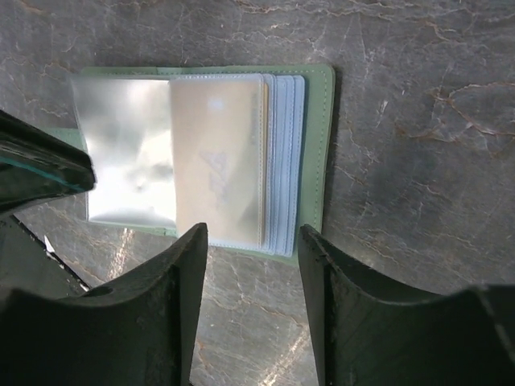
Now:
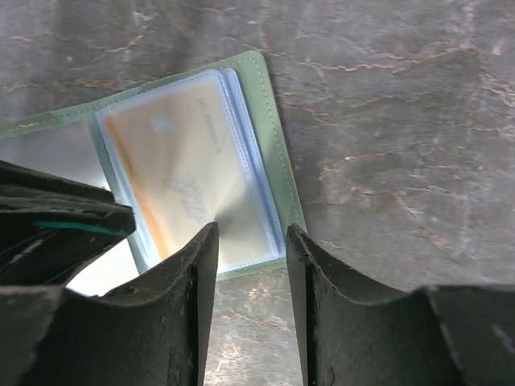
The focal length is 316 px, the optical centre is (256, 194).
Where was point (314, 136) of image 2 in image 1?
[431, 56]
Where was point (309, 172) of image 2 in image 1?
[417, 99]
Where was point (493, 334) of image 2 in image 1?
on the gripper
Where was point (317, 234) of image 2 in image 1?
[411, 173]
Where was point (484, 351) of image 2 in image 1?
on the gripper
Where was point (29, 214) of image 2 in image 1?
moved
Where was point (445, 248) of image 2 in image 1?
out of view
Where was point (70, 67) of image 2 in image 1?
out of view
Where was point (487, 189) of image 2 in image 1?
out of view
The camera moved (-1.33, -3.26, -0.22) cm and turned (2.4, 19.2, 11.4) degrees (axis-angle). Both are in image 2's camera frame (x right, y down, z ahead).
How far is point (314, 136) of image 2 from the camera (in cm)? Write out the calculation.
Match in image 1: (431, 56)
Lens distortion: small
With the camera's turn undone = (431, 56) rotated by (-2.4, -19.2, -11.4) degrees = (285, 66)
Disparity in y = 66 - 136 = -70 px
Pixels from centre = 66 - 194 = -128 px
Depth = (focal length · move down - pixels from centre · move ahead) / disparity = (316 · (-3.26) - (-128) · (-0.22)) / (-70) = (-1030.16 - 28.16) / (-70) = -1058.32 / (-70) = 15.1 cm
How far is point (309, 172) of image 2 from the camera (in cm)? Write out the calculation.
Match in image 1: (417, 99)
Lens distortion: small
With the camera's turn undone = (417, 99) rotated by (-2.4, -19.2, -11.4) degrees = (281, 104)
Disparity in y = 104 - 172 = -68 px
Pixels from centre = 104 - 194 = -90 px
Depth = (focal length · move down - pixels from centre · move ahead) / disparity = (316 · (-3.26) - (-90) · (-0.22)) / (-68) = (-1030.16 - 19.8) / (-68) = -1049.96 / (-68) = 15.4 cm
